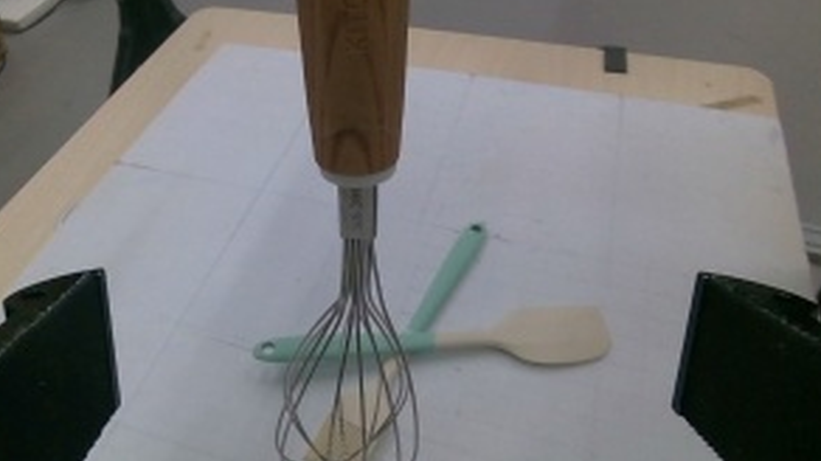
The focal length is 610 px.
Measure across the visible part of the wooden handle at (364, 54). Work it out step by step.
Physical span ~ 2.0 cm
Endpoints: (305, 54), (403, 54)
Span in pixels = 403 - 305 = 98 px
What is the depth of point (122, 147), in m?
0.53
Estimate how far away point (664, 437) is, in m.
0.32
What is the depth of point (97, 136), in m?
0.55
